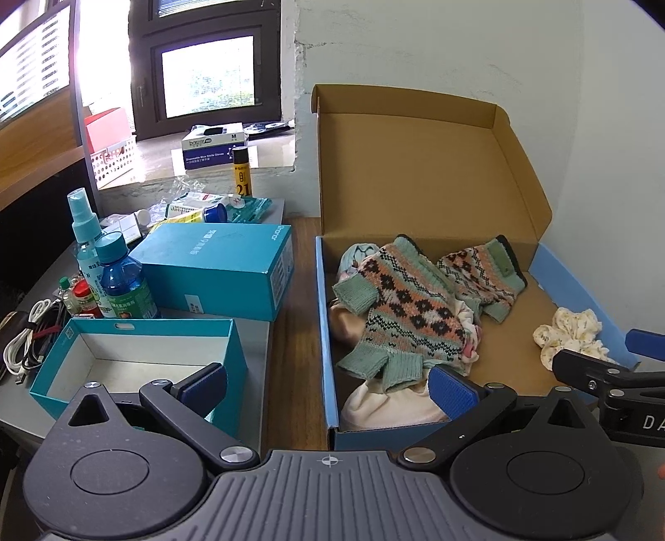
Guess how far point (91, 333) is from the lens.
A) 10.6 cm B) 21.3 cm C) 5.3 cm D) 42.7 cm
B) 21.3 cm
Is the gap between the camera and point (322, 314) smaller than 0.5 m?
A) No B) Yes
B) Yes
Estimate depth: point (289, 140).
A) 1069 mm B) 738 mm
B) 738 mm
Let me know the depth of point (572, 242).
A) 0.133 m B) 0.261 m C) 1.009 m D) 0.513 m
D) 0.513 m
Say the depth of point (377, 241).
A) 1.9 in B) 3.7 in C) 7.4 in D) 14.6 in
D) 14.6 in
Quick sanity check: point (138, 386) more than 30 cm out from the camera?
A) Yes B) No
B) No
